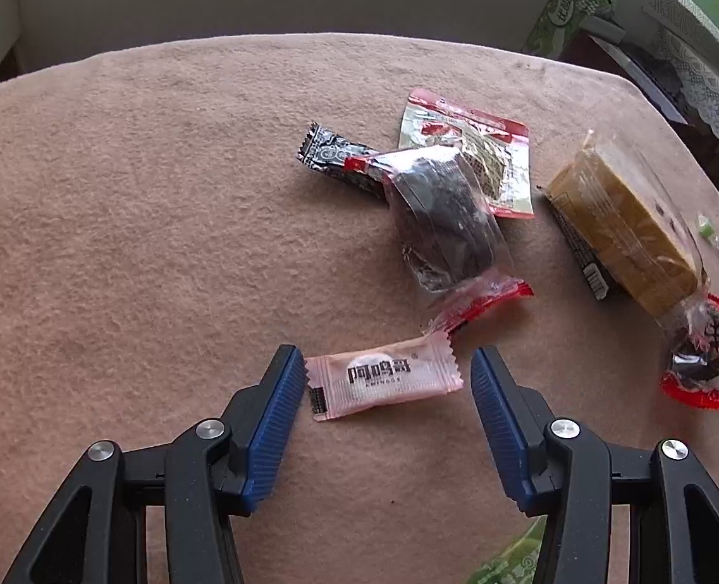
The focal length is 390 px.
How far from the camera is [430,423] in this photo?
0.411 ft

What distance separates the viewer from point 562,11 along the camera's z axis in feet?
2.063

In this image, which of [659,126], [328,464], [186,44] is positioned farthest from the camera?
[659,126]

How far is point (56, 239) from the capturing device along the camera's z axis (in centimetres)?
12.1

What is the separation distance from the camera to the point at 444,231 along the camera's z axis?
13.1 cm

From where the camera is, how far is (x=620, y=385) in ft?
0.483

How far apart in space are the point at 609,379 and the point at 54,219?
0.827 feet

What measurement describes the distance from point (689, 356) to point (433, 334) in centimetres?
14.2

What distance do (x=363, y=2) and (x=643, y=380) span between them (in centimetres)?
74.6

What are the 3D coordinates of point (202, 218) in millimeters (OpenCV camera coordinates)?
(-62, -28, 143)

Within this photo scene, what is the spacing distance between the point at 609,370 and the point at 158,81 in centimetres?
27.5

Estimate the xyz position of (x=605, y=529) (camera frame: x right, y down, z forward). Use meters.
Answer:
(0.041, 0.042, 0.048)

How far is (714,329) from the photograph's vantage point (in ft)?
0.470

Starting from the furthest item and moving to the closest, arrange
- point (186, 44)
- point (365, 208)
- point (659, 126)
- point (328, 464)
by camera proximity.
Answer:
point (659, 126) > point (186, 44) > point (365, 208) > point (328, 464)

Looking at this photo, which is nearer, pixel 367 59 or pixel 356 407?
pixel 356 407

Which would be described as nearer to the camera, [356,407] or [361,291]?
[356,407]

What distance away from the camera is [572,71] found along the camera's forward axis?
312 mm

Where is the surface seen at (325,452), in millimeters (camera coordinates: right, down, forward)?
(-11, 50, 114)

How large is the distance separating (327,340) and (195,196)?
8.0 cm

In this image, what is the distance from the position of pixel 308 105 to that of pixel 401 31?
66.2cm

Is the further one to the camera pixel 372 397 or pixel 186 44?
pixel 186 44

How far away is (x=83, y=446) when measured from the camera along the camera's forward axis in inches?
3.69

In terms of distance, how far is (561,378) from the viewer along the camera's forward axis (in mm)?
143
